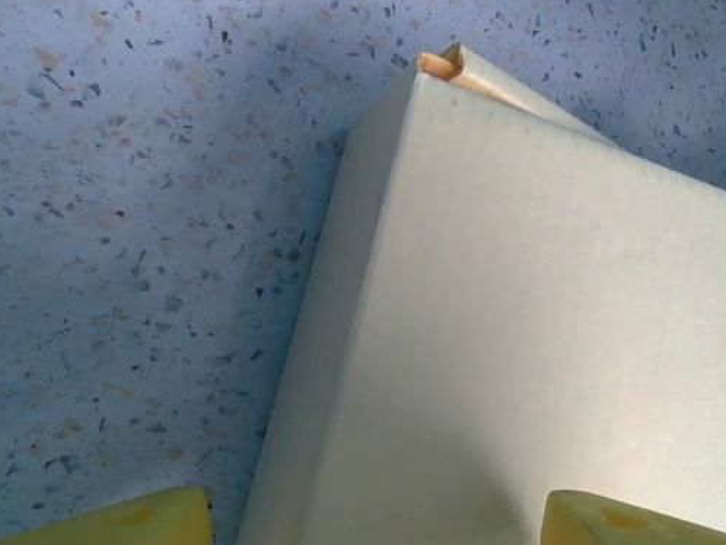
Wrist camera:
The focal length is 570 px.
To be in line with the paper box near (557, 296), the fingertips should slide 0.034 m right.
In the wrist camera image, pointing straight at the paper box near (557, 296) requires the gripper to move up.
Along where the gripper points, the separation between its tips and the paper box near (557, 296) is 0.028 m.
